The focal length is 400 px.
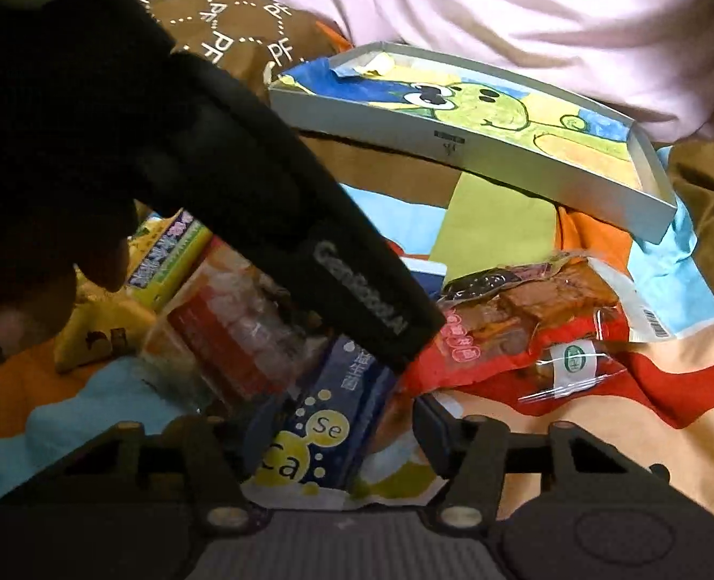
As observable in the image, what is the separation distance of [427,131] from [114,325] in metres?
0.245

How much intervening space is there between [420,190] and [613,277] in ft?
0.482

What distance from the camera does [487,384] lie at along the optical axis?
19.1 centimetres

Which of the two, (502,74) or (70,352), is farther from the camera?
(502,74)

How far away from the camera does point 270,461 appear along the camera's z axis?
13.3 centimetres

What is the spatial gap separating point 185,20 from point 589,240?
17.52 inches

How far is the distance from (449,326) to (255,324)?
93mm

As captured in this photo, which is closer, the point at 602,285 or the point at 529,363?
the point at 529,363

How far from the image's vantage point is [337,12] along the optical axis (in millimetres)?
445

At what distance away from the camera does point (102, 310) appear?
7.04 inches

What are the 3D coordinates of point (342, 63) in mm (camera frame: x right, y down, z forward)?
(-15, -262, 408)

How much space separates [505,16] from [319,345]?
469mm

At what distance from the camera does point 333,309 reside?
0.079m

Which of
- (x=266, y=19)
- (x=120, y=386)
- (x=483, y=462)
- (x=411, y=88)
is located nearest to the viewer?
(x=483, y=462)

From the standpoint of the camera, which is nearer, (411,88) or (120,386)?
(120,386)

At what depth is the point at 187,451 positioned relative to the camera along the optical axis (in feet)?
0.230

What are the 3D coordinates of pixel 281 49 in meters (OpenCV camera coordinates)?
(-0.075, -0.249, 0.351)

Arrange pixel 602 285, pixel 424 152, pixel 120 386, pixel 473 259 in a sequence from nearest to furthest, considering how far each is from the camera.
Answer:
pixel 120 386
pixel 602 285
pixel 473 259
pixel 424 152

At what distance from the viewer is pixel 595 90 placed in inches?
15.04

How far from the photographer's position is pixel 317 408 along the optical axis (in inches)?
5.90

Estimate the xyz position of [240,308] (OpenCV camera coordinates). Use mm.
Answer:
(-51, 8, 171)

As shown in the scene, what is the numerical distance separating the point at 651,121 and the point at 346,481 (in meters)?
0.529

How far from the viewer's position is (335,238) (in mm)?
70
